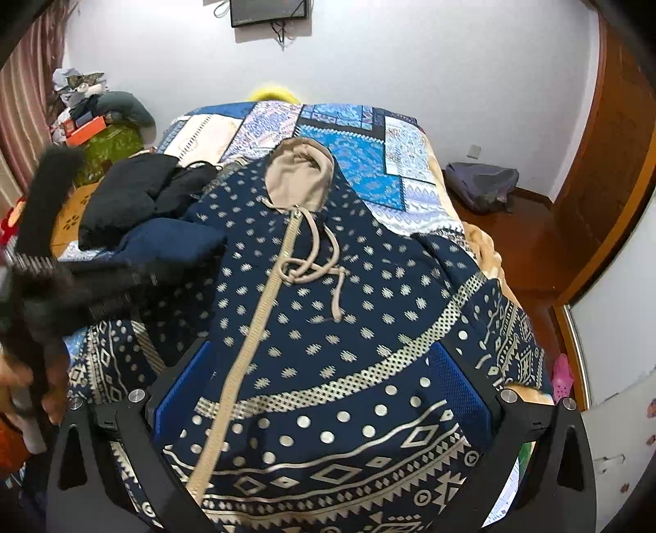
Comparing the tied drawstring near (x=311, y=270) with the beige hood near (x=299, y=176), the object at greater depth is the beige hood.
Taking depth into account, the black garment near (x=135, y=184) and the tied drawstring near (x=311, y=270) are 38.8 cm apart.
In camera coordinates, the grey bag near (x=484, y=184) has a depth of 111.0 cm.
